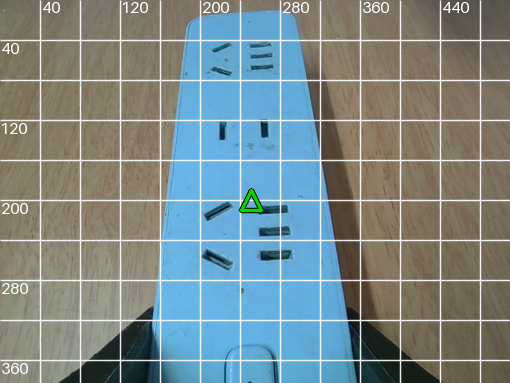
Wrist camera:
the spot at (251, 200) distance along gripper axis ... 0.010 m.
